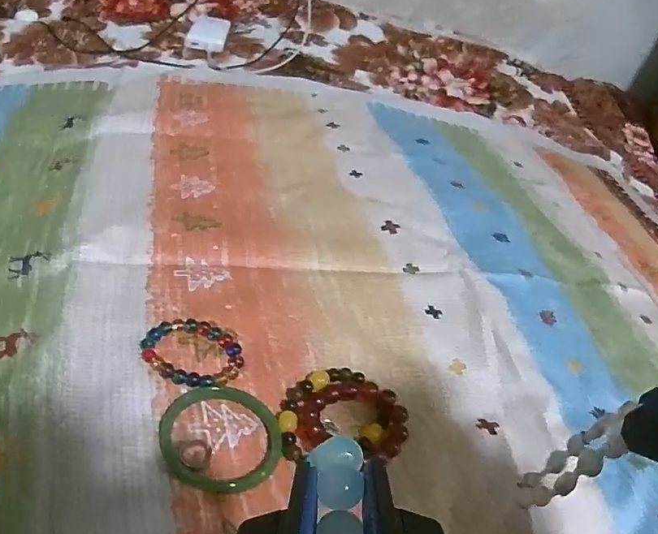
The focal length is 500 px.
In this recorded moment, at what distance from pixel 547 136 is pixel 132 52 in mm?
813

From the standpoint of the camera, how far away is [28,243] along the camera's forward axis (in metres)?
0.359

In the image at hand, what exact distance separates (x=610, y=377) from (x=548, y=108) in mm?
803

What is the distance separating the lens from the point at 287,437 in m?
0.291

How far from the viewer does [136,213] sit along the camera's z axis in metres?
0.423

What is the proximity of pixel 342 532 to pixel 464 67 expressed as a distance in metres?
1.067

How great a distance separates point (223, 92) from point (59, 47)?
32.2 cm

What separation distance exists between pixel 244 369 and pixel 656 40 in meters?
1.529

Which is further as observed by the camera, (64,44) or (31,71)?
(64,44)

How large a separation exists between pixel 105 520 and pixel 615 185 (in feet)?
3.516

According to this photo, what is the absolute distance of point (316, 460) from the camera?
0.389 ft

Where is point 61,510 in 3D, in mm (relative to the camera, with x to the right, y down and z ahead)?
(-144, 122, 213)

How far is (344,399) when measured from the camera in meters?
0.327

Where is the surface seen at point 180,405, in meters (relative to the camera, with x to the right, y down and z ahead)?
(-0.092, 0.083, 0.290)

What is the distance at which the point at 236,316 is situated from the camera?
0.361m

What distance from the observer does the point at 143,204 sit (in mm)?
436

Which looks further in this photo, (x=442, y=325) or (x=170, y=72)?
(x=170, y=72)

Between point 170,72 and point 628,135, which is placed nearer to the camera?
point 170,72

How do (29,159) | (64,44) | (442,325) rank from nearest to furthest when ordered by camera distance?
(442,325) < (29,159) < (64,44)

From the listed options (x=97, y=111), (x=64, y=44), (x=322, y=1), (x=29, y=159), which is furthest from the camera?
(x=322, y=1)

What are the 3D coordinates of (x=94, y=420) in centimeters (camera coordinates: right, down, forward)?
(-14.0, 8.6, 26.3)

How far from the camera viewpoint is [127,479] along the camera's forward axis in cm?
24.1

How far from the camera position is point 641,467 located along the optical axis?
341mm
